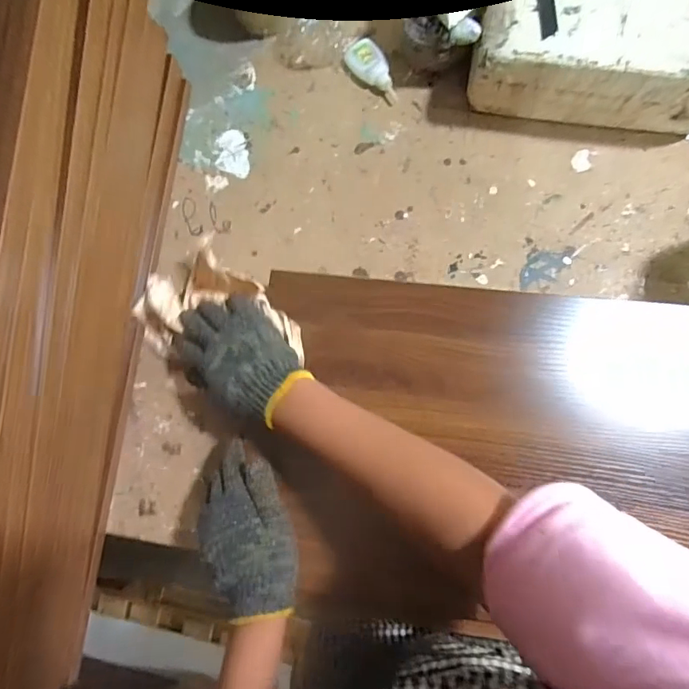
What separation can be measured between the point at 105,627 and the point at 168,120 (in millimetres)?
1146

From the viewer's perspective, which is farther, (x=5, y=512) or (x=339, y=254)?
(x=339, y=254)

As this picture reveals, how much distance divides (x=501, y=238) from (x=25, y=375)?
0.493m

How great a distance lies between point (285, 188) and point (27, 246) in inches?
12.04

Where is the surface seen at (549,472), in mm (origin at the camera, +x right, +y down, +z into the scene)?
(199, 125, 459)

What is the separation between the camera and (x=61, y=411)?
0.407 m

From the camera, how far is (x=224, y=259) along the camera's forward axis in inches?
22.47

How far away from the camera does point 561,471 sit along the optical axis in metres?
0.459

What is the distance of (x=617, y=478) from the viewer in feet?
1.502

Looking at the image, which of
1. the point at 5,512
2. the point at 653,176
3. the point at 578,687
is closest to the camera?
the point at 578,687

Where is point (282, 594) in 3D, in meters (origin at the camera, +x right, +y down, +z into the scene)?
(-0.055, 0.223, 0.420)

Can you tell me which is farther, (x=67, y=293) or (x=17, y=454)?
(x=67, y=293)

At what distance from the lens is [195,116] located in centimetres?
60.5

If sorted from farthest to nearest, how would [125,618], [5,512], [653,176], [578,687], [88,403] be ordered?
1. [125,618]
2. [653,176]
3. [88,403]
4. [5,512]
5. [578,687]

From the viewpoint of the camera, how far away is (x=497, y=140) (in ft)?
1.886

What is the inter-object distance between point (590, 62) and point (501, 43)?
3.61 inches

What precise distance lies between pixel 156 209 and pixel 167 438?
27.3cm

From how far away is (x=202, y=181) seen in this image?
59.4 centimetres

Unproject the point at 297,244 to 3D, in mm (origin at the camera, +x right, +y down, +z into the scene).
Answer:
(-58, -122, 574)

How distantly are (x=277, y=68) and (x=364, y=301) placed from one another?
1.137 ft

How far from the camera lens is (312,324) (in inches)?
19.65

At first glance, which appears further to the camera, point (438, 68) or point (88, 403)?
point (438, 68)

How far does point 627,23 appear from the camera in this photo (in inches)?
18.77
